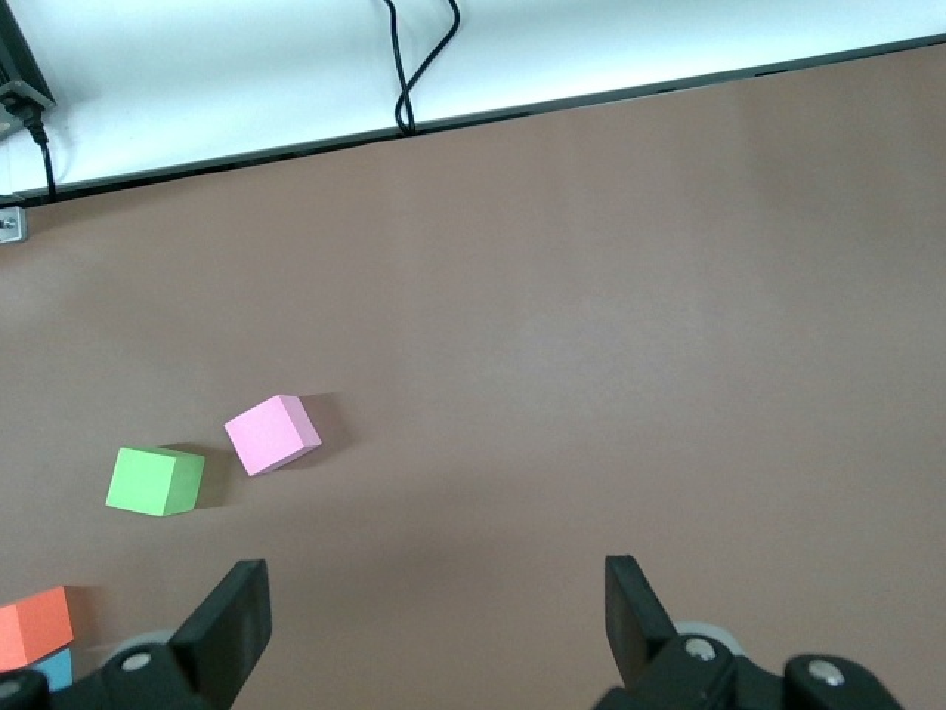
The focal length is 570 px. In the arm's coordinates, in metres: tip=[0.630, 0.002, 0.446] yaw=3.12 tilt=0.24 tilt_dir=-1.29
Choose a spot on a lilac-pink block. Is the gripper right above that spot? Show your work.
Lilac-pink block: pixel (271, 435)
Going straight down, the gripper lands at: (493, 459)
Error right in the image ≈ -0.218 m
Error up in the image ≈ 0.029 m
Image right, in the arm's axes = (cos(yaw), sin(yaw)) = (cos(3.12), sin(3.12)) = (-1.000, 0.022)
Image up, in the arm's axes = (-sin(yaw), cos(yaw)) = (-0.022, -1.000)
Move = error right × image right + error up × image up = -0.218 × (-1.000, 0.022) + 0.029 × (-0.022, -1.000) = (0.217, -0.034) m
Target = tip + move = (0.630, 0.002) + (0.217, -0.034) = (0.847, -0.032) m
Distance to move = √(0.217² + (-0.034)²) = 0.220 m
Lined up (within 0.02 m)? 0.220 ≥ 0.02, so no
